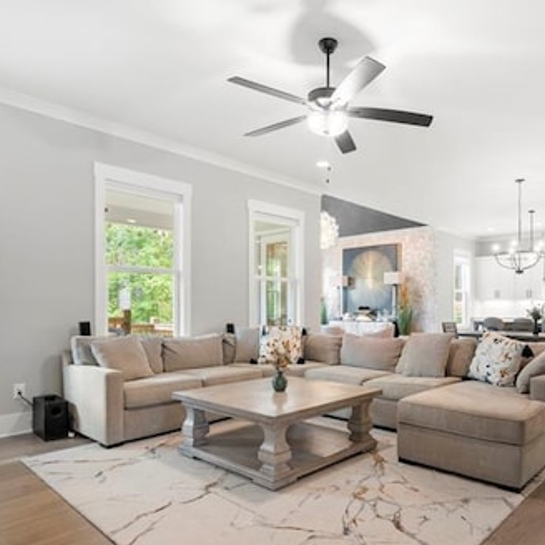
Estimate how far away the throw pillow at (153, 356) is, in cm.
452.7
